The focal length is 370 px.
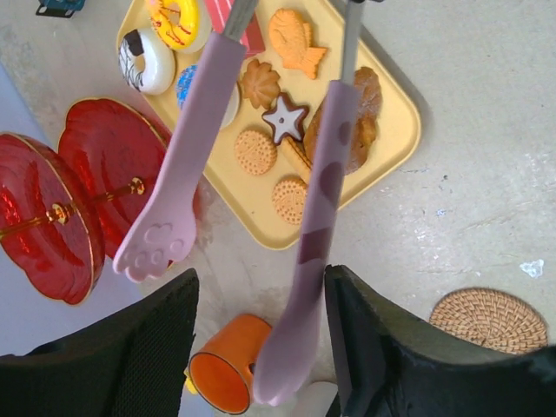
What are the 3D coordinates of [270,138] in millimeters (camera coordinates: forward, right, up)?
(377, -7, 70)

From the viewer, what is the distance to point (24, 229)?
15.35 inches

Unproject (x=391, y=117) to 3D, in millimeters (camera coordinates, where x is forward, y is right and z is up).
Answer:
(315, 96, 77)

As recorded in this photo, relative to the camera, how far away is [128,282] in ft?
2.06

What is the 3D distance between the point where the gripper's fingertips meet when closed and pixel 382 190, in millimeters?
224

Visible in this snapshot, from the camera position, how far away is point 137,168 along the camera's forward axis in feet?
1.64

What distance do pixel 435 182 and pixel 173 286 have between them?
0.26 m

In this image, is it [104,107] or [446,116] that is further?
[104,107]

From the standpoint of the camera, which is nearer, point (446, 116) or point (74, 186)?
point (446, 116)

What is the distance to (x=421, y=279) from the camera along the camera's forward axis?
0.35 metres

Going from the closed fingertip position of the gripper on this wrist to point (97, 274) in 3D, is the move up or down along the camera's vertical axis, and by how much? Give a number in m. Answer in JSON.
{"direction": "down", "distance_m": 0.040}

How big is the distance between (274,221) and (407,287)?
154 millimetres

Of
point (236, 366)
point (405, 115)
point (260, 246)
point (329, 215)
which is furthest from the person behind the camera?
point (260, 246)

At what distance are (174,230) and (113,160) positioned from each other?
1.275 feet

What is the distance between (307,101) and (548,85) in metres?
0.19

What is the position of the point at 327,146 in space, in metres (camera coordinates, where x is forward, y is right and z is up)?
(0.125, 0.017, 0.021)

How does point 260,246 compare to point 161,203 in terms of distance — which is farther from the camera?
point 260,246

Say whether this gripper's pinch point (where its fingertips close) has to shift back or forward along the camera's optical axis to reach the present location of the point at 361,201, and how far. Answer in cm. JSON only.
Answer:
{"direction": "forward", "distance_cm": 20.9}

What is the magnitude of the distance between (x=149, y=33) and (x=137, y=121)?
109mm

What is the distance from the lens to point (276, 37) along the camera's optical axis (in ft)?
1.06

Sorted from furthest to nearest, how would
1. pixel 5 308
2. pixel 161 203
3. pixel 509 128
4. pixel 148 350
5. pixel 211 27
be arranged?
pixel 5 308
pixel 211 27
pixel 509 128
pixel 161 203
pixel 148 350

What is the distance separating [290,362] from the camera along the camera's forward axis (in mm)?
138

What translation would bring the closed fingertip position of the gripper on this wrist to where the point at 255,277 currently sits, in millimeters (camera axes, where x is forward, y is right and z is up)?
(313, -23, -59)

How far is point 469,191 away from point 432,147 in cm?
4.8

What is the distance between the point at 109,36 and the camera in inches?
17.66

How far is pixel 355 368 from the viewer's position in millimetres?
97

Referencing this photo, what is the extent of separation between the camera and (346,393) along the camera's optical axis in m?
0.11
